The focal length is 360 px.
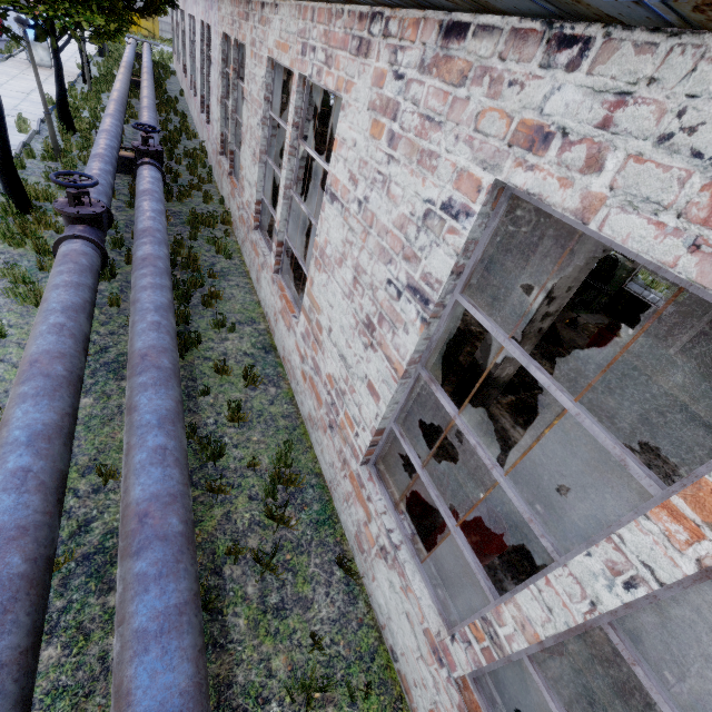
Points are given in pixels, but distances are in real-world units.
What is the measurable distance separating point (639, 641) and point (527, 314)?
441 cm

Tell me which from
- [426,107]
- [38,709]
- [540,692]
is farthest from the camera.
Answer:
[540,692]

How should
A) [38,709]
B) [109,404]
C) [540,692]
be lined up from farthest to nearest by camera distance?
[109,404]
[540,692]
[38,709]

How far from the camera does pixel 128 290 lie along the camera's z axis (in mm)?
7137

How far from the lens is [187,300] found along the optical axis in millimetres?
7219

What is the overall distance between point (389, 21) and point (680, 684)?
7660 millimetres

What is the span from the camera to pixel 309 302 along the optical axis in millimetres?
5188

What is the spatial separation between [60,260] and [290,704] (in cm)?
632

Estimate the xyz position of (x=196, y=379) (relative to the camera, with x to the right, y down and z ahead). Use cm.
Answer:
(-264, 39, 588)

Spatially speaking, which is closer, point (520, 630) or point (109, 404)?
point (520, 630)

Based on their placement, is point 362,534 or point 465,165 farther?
point 362,534

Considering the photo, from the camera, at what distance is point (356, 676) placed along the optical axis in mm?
3566

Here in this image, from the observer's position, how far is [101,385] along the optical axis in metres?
5.34

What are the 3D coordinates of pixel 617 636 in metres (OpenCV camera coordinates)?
(1.35, 1.45, 1.84)

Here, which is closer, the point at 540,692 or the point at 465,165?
the point at 465,165

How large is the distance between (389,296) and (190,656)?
123 inches

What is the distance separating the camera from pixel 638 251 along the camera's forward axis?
154cm

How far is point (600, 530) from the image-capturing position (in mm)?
5316

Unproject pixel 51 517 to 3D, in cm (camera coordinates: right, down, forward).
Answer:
(-253, 135, 296)

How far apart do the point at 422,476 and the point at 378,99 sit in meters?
3.45

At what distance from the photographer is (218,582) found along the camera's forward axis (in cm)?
386

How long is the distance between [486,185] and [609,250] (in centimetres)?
385

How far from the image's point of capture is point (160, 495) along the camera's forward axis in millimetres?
3148
